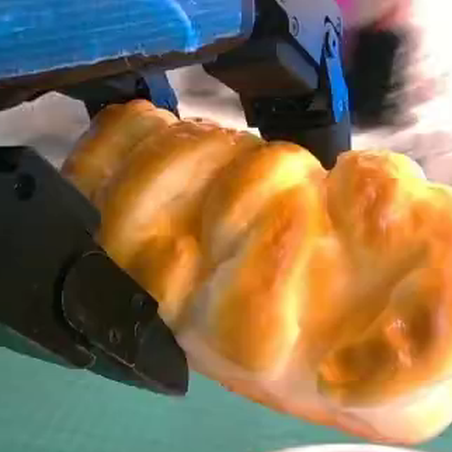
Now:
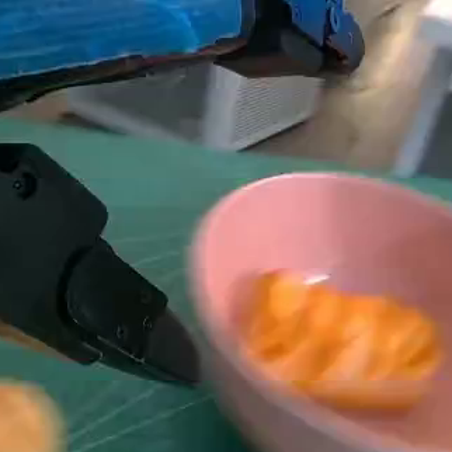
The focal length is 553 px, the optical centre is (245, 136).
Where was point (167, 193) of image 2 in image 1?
[167, 447]
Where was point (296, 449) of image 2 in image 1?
out of view
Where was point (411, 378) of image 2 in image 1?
out of view
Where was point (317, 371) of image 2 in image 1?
out of view
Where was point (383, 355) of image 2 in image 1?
out of view
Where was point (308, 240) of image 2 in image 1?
out of view
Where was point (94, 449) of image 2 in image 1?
out of view
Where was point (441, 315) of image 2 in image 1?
out of view
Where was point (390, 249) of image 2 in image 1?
out of view
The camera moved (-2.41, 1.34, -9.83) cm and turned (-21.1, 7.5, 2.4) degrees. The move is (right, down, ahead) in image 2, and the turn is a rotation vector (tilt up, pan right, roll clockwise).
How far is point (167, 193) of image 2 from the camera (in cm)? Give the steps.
In image 1: (167, 447)
Lens distortion: small
Corrected for the turn = (167, 447) rotated by (21.1, -7.5, -2.4) degrees = (113, 224)
Parallax in x = 113 - 167 = -54 px
Pixels from centre = 113 - 245 = -132 px
Depth = (focal length * move right - pixels from centre * move ahead) / parallax = (553 * (-2.41) - (-132) * (-9.83)) / (-54) = (-1332.73 - 1297.56) / (-54) = -2630.29 / (-54) = 48.7 cm
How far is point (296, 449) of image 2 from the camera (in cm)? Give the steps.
In image 1: out of view, so can't triangulate
Depth by eye ≈ 22.1 cm
